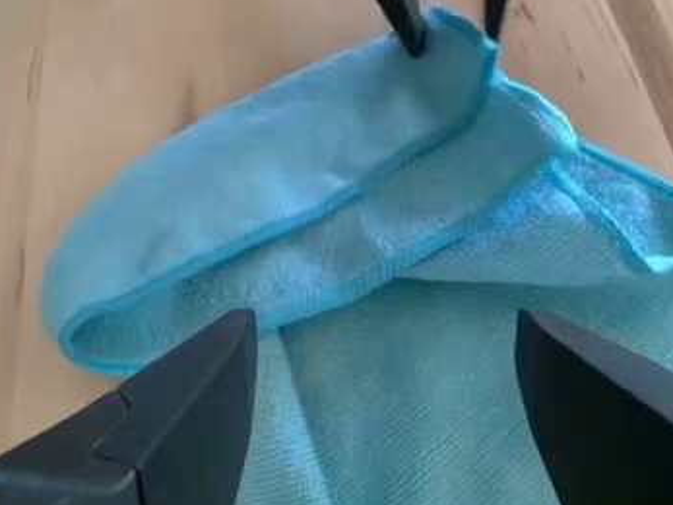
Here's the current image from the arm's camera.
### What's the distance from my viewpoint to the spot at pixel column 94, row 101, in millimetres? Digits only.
284

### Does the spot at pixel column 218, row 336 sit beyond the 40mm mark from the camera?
Yes

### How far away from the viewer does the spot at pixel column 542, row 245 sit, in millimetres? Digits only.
221

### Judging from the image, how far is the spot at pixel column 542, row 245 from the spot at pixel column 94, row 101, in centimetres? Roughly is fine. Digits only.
20

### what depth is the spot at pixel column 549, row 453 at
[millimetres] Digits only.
94

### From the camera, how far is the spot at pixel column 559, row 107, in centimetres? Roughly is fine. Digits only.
26

